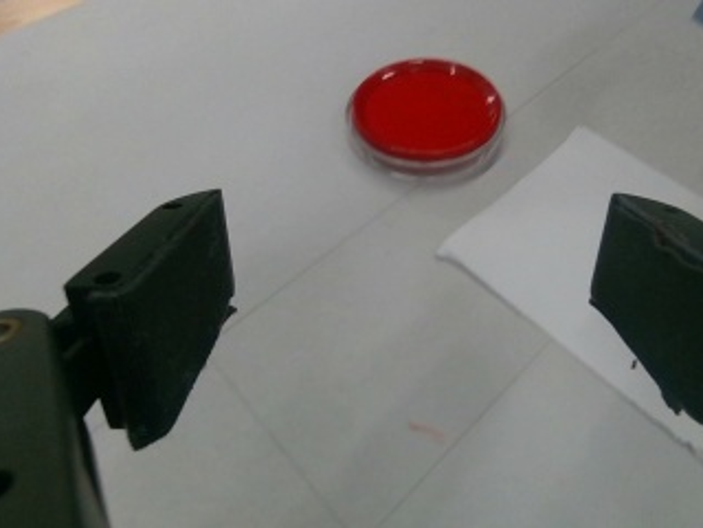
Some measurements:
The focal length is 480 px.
Prompt: Say how far the surface at (482, 163) is from the surface at (179, 190). Roughly is fine. Tell me briefly.
Response: Straight line: 0.15 metres.

Prompt: Give a pixel on any sheet, and its distance along the optical axis in metres. If something is missing from the image, reply 'NOT_FOUND'.
Response: (552, 240), 0.20 metres

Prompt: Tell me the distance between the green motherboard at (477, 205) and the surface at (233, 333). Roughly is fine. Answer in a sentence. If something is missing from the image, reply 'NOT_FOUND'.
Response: NOT_FOUND

Prompt: Give a pixel on the dish, and its distance along the optical axis in metres. If something is missing from the image, reply 'NOT_FOUND'.
Response: (425, 108), 0.24 metres

